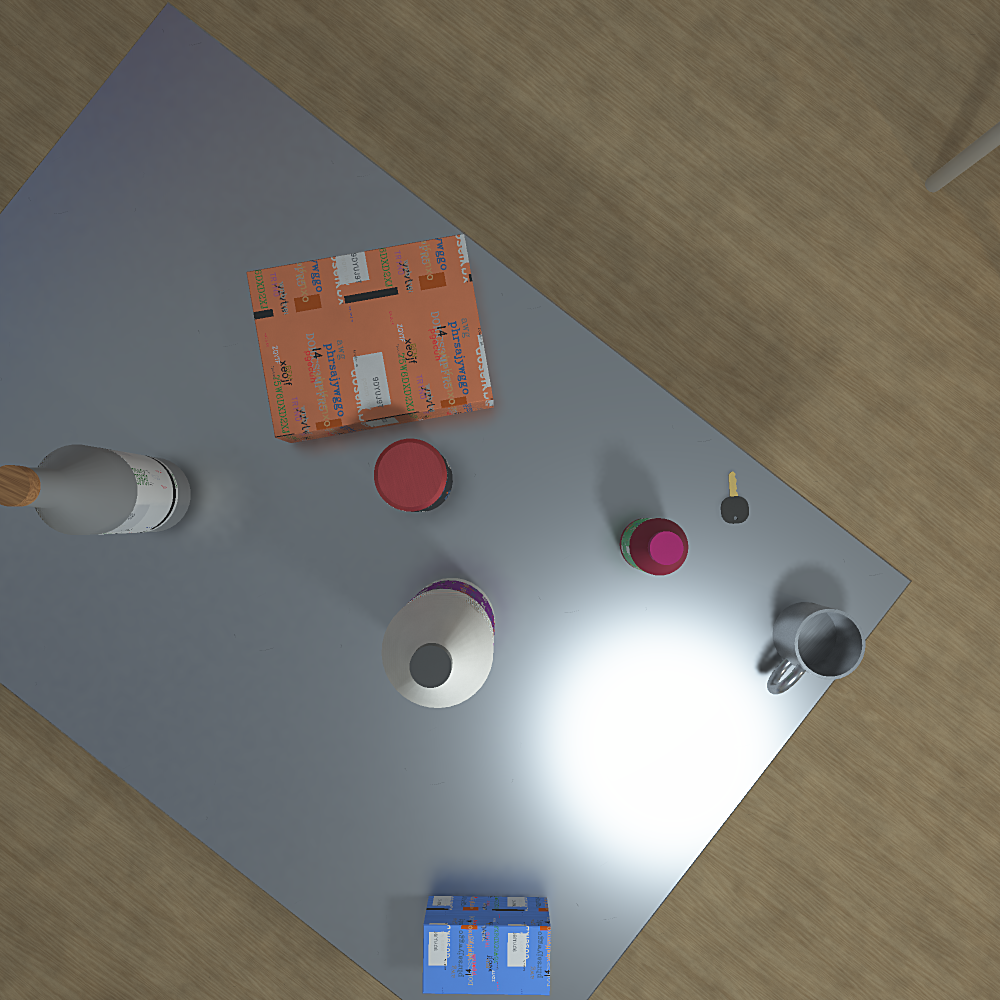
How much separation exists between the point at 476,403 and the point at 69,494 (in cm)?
37.2

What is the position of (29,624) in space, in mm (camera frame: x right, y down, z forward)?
(-479, 127, 1021)

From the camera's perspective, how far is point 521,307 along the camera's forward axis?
3.367ft

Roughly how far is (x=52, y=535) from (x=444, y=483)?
42.6cm

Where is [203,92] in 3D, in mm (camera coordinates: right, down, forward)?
(-304, -418, 1030)

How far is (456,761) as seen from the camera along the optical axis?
1019 millimetres

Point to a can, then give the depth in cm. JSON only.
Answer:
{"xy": [412, 476], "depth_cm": 90.1}

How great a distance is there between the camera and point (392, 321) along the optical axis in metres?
0.953

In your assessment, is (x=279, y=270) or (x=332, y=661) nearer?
(x=279, y=270)

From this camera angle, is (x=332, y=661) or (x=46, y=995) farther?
(x=46, y=995)

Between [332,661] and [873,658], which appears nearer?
[332,661]

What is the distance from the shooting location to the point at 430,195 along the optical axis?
5.681ft

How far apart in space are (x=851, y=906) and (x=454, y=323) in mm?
1316

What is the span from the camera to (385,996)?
170.9 cm

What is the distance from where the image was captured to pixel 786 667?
39.26 inches

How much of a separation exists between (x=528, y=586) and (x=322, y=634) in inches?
8.47

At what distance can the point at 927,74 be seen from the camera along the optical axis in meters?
1.735

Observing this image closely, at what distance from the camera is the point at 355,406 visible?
95.1 cm

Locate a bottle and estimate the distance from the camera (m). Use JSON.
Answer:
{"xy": [654, 545], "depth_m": 0.895}
